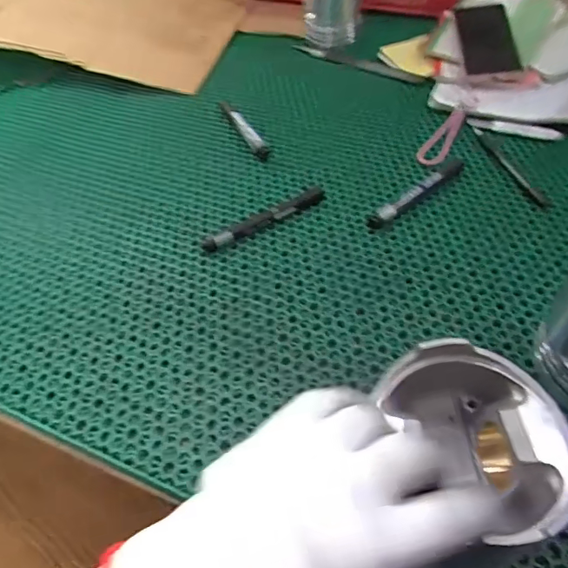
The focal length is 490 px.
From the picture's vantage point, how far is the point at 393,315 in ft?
1.42

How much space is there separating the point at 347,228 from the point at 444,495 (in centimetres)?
34.4

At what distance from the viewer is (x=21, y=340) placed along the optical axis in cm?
43.9

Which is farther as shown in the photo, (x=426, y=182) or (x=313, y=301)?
(x=426, y=182)

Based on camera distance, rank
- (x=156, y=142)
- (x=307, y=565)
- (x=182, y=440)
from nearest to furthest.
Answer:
1. (x=307, y=565)
2. (x=182, y=440)
3. (x=156, y=142)

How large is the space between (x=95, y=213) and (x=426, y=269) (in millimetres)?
363

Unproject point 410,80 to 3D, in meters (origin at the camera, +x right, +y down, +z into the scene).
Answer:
(0.174, -0.281, 0.673)

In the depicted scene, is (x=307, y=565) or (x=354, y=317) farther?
(x=354, y=317)

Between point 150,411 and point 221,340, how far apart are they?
0.272 feet

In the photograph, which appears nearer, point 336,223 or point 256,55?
point 336,223

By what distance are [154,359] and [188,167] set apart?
26.5cm

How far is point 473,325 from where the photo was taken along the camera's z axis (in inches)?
16.62

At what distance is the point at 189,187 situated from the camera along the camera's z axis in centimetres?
56.4

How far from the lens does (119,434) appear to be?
37.6 centimetres

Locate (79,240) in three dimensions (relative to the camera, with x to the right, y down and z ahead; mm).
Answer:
(-218, -47, 519)

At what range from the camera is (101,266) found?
0.49 meters

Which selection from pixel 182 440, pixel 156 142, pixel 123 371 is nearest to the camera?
pixel 182 440

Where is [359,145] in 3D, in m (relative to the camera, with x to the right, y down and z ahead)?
(0.092, -0.170, 0.599)

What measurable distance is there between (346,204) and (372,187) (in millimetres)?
42

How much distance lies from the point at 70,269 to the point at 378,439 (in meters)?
0.39

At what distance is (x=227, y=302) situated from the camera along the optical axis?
45.3 cm

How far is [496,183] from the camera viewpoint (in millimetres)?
523

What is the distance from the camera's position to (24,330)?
0.45 metres
